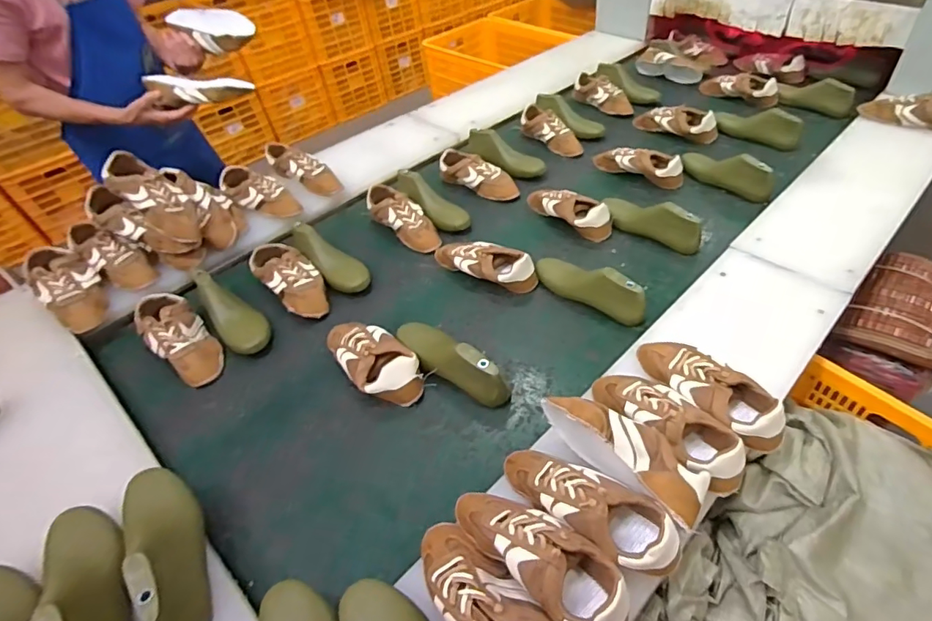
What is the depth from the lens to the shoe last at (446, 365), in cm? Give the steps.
Edge pixels: (397, 328), (510, 396)
Real span across the view ≈ 23.3 cm
Span in the image = √((510 − 397)² + (396 − 328)²) = 132 px
Focal length ≈ 500 px
Depth = focal length × real span / span in the image = 500 × 23.3 / 132 = 88.3 cm
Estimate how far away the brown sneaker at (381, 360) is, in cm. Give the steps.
Edge pixels: (333, 327), (420, 398)
Real span across the view ≈ 20.3 cm
Span in the image = √((420 − 333)² + (398 − 327)²) = 112 px
Depth = focal length × real span / span in the image = 500 × 20.3 / 112 = 90.6 cm
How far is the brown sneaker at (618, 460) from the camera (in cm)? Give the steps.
Edge pixels: (545, 399), (703, 508)
Real span across the view ≈ 26.1 cm
Span in the image = √((703 − 545)² + (508 − 399)²) = 192 px
Depth = focal length × real span / span in the image = 500 × 26.1 / 192 = 68.0 cm
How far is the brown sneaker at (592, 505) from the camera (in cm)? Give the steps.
Edge pixels: (511, 453), (675, 564)
Real span across the view ≈ 25.6 cm
Span in the image = √((675 − 511)² + (564 − 453)²) = 198 px
Depth = focal length × real span / span in the image = 500 × 25.6 / 198 = 64.6 cm
